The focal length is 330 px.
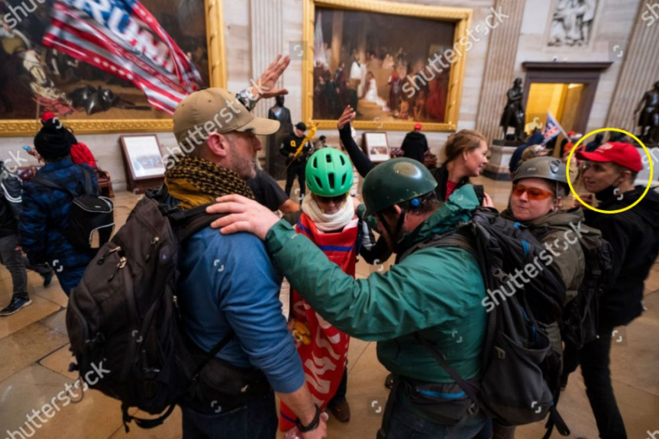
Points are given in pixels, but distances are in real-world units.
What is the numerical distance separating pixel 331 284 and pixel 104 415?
241cm

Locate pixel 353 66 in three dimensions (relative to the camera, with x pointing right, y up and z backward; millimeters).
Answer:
(813, 5220, -11280)

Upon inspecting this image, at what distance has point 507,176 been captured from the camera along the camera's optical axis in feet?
37.5

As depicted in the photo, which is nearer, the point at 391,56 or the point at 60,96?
the point at 60,96

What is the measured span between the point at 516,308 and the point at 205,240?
42.5 inches

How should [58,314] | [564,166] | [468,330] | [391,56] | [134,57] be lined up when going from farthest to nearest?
[391,56] → [134,57] → [58,314] → [564,166] → [468,330]

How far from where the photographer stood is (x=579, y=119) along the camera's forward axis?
43.1 feet

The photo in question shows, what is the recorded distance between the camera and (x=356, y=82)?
11.5 meters

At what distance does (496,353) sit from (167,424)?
7.43ft

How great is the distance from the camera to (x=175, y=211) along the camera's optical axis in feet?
3.44

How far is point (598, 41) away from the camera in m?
12.3

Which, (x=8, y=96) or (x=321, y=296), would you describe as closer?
(x=321, y=296)

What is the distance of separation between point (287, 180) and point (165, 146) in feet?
12.7

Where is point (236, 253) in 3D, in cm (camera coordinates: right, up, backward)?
(-28, -10, -99)

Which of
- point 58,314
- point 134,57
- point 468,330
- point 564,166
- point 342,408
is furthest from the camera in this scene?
point 134,57

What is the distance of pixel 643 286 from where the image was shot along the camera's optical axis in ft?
7.07

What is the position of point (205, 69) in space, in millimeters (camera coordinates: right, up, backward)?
(-3341, 3999, -8730)

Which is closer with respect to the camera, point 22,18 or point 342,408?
point 342,408

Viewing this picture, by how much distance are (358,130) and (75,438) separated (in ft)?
36.7

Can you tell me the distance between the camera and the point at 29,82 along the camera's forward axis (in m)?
6.52

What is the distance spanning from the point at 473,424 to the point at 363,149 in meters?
10.7

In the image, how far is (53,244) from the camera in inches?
98.7

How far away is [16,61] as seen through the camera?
20.9 feet
